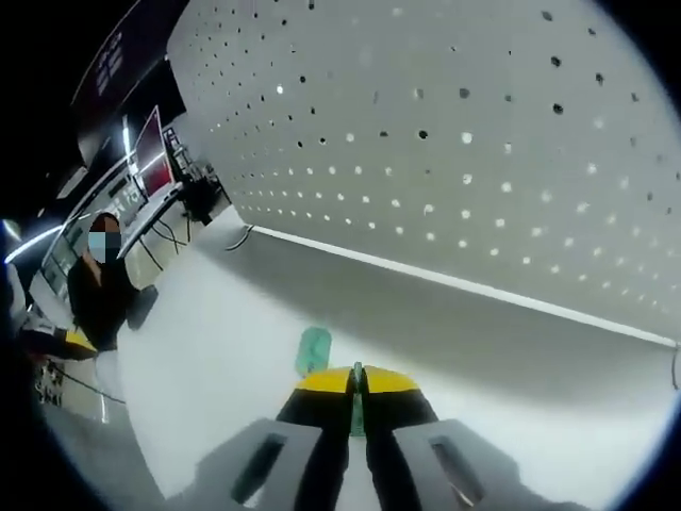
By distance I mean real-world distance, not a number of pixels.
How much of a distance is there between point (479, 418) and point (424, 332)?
0.270 feet

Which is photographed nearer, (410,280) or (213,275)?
(410,280)

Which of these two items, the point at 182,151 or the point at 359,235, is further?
the point at 182,151

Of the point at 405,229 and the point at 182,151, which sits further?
the point at 182,151

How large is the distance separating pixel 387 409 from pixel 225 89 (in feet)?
0.924

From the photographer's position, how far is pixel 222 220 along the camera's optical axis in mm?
430

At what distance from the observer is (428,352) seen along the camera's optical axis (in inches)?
5.99

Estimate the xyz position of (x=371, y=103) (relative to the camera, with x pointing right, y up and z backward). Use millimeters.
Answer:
(11, 95, -111)

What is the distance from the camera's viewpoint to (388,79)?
0.093m

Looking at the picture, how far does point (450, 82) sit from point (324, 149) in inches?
4.19

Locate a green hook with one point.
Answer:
[356, 405]

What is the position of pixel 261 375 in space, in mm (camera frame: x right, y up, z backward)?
(-82, -100, -168)

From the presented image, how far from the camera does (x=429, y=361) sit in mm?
147

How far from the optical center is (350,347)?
17.2cm

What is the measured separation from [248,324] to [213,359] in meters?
0.059

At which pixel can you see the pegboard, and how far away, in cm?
(479, 161), 10.3 cm

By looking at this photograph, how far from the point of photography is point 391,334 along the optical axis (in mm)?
171

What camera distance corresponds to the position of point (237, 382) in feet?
0.543

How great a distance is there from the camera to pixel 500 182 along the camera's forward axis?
103mm
